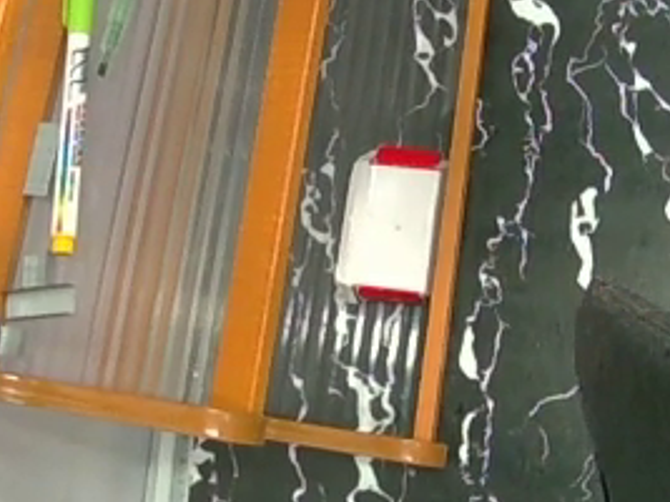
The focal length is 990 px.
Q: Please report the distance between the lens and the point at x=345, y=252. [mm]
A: About 518 millimeters
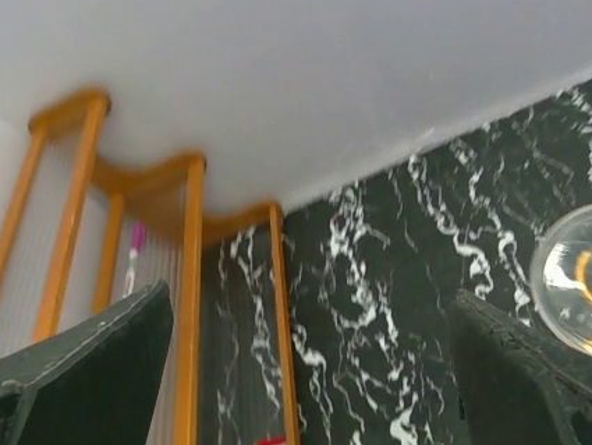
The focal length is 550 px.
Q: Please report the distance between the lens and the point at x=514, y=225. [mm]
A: About 622 millimeters
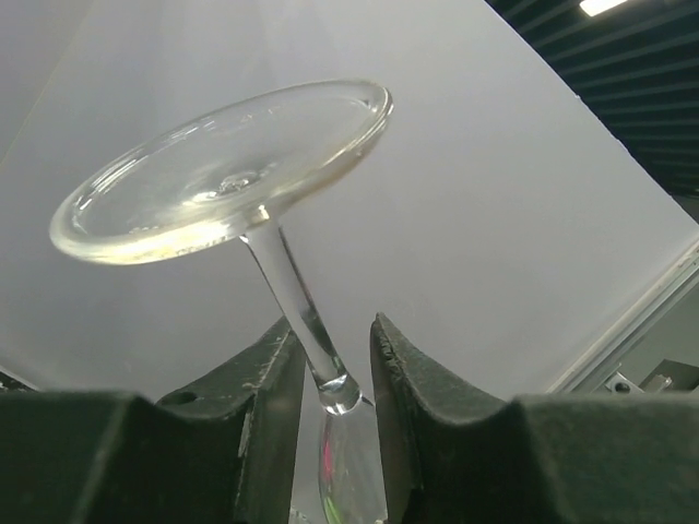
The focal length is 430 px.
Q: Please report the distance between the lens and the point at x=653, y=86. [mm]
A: About 2351 millimeters
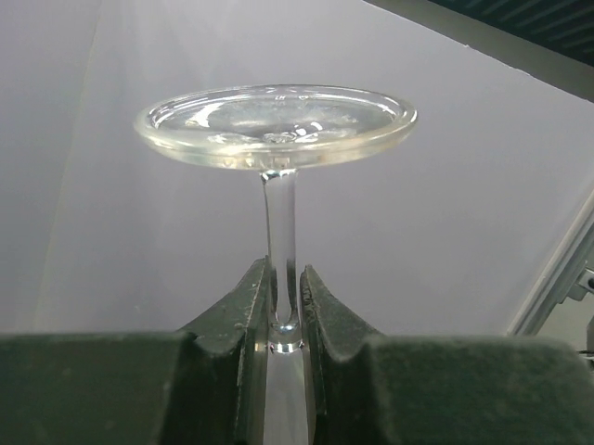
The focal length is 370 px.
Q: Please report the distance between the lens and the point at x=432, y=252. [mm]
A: About 745 millimeters
